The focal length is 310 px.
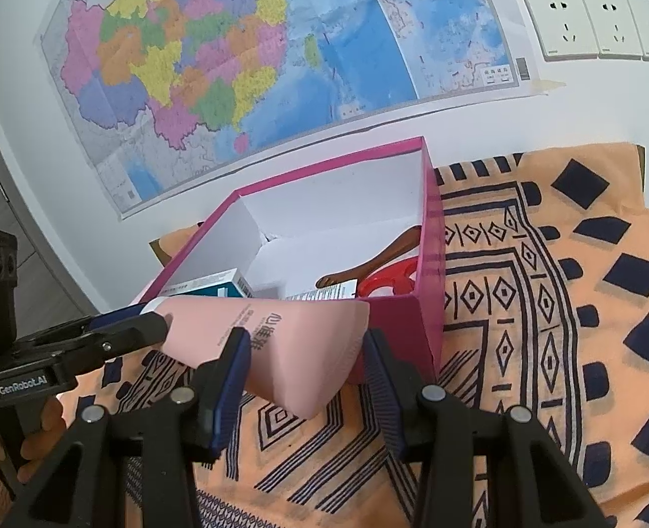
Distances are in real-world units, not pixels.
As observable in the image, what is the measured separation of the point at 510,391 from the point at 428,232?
0.13 meters

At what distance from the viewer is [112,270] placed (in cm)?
95.4

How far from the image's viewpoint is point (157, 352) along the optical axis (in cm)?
38.0

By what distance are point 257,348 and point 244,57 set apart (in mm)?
404

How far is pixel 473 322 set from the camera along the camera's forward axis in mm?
245

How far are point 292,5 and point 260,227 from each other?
344 millimetres

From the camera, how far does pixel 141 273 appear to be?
0.86 meters

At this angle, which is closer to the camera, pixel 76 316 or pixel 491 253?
pixel 491 253

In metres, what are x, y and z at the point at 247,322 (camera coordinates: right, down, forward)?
(-0.036, 0.028, 0.140)

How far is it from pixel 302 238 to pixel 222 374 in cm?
38.9

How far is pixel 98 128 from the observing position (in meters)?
0.53

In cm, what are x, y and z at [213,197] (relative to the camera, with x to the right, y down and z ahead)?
(-20.8, -12.6, 54.6)

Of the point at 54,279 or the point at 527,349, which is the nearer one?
the point at 527,349

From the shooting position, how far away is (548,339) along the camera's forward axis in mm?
186

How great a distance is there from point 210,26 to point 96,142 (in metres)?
0.46

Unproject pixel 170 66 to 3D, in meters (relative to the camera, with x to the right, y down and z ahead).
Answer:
(-0.250, -0.329, 0.387)

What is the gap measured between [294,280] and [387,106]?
253 mm

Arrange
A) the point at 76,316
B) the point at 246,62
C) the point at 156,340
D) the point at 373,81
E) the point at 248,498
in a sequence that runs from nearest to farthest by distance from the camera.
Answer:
the point at 156,340
the point at 248,498
the point at 373,81
the point at 246,62
the point at 76,316

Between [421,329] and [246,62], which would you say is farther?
[246,62]

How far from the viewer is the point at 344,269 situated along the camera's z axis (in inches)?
14.62

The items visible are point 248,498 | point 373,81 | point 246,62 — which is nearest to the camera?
point 248,498

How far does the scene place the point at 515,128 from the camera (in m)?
0.30

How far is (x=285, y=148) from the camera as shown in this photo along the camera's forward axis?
0.43m
